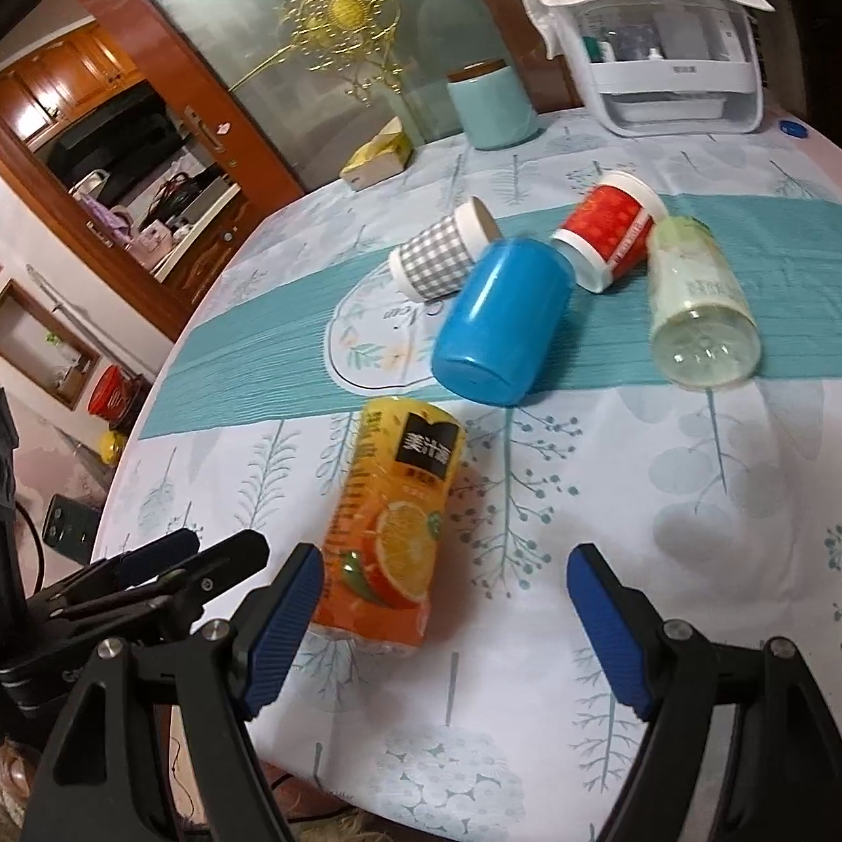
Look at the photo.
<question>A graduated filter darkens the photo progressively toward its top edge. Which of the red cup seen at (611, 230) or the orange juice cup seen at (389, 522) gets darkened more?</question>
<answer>the red cup</answer>
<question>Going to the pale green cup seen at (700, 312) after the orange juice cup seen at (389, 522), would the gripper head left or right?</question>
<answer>right</answer>
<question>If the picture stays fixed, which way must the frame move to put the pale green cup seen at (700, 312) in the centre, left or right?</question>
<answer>right</answer>
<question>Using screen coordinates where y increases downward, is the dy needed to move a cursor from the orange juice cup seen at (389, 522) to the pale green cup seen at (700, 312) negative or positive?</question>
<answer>negative</answer>
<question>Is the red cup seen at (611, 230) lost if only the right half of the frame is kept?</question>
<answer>no</answer>
